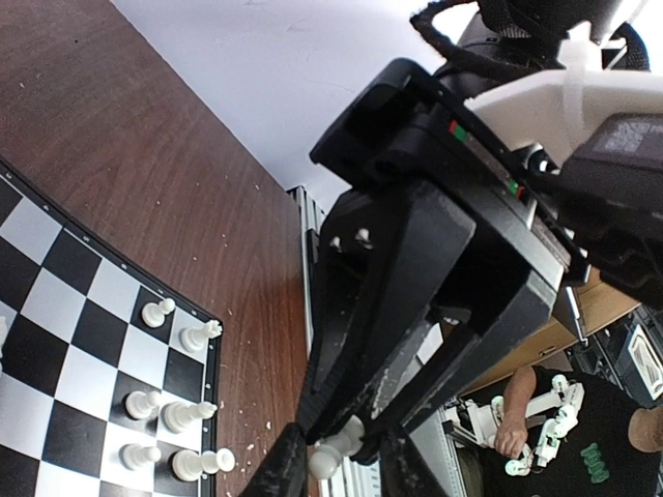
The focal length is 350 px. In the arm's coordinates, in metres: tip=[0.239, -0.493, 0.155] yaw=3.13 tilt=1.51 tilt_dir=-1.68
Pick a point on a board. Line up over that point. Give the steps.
Board: at (79, 351)
Going straight down, the gripper lands at: (345, 439)
Error right in the image ≈ -0.062 m
Error up in the image ≈ 0.044 m
Image right, in the arm's axes = (cos(yaw), sin(yaw)) = (cos(3.13), sin(3.13)) = (-1.000, 0.012)
Image up, in the arm's axes = (-sin(yaw), cos(yaw)) = (-0.012, -1.000)
Move = error right × image right + error up × image up = -0.062 × (-1.000, 0.012) + 0.044 × (-0.012, -1.000) = (0.061, -0.045) m
New position = tip + move = (0.239, -0.493) + (0.061, -0.045) = (0.300, -0.538) m
Distance to move = √(0.061² + (-0.045)²) = 0.076 m
Already lined up (within 0.02 m)? 0.076 ≥ 0.02, so no
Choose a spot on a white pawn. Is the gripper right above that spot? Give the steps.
White pawn: at (155, 313)
Going straight down, the gripper lands at: (345, 439)
Error right in the image ≈ -0.037 m
Error up in the image ≈ 0.100 m
Image right, in the arm's axes = (cos(yaw), sin(yaw)) = (cos(3.13), sin(3.13)) = (-1.000, 0.012)
Image up, in the arm's axes = (-sin(yaw), cos(yaw)) = (-0.012, -1.000)
Move = error right × image right + error up × image up = -0.037 × (-1.000, 0.012) + 0.100 × (-0.012, -1.000) = (0.036, -0.100) m
New position = tip + move = (0.239, -0.493) + (0.036, -0.100) = (0.275, -0.593) m
Distance to move = √(0.036² + (-0.100)²) = 0.106 m
Lined up (within 0.02 m)? 0.106 ≥ 0.02, so no
